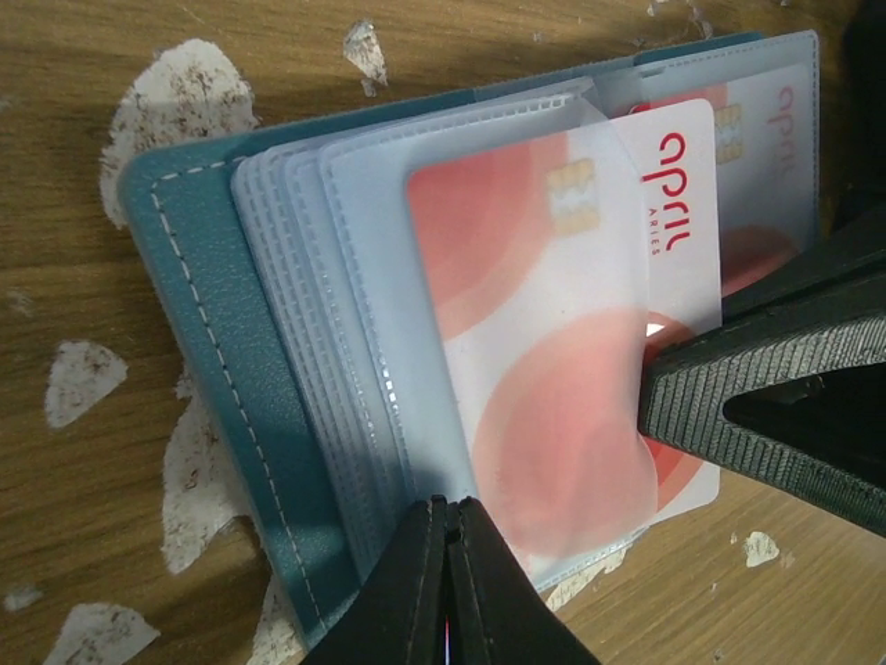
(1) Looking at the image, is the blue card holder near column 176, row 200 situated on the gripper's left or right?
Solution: Left.
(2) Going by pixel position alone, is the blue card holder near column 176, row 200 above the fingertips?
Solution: Yes.
